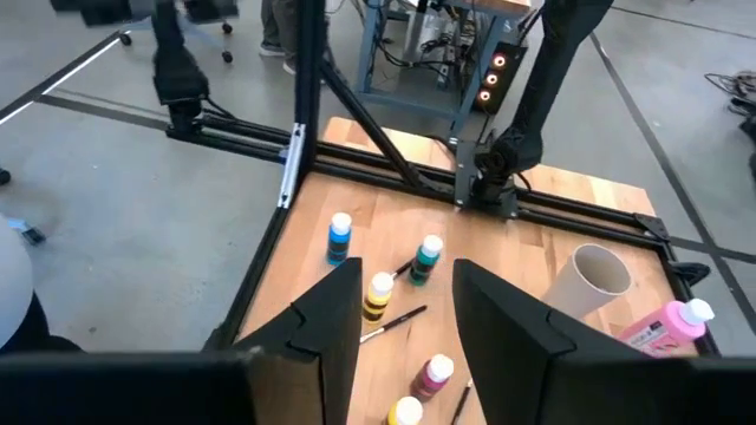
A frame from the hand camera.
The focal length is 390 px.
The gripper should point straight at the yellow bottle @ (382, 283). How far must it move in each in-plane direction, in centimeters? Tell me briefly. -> That's 0 cm left and 21 cm down.
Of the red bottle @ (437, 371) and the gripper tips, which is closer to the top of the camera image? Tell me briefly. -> The gripper tips are nearer the top of the camera image than the red bottle @ (437, 371).
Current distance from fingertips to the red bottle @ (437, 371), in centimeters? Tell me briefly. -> roughly 38 cm
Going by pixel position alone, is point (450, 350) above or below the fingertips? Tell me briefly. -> In the image, point (450, 350) is below the fingertips.
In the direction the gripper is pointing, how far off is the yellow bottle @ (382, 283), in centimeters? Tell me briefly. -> Around 35 cm to go.
